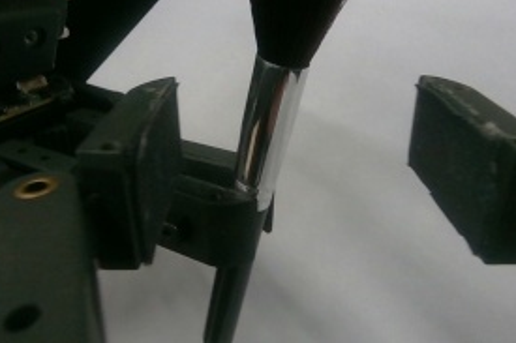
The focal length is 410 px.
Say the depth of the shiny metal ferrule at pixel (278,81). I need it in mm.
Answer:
93 millimetres from the camera.
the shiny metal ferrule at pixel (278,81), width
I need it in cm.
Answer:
Best guess: 1.2 centimetres.
